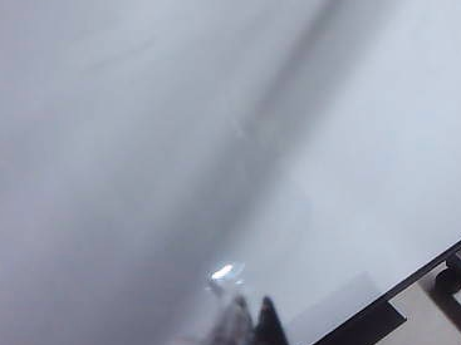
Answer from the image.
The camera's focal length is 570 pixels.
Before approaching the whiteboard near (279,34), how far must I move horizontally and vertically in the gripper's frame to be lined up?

Left: 1.1 centimetres / down: 6.7 centimetres.

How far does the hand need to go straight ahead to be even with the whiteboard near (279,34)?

27.6 centimetres.

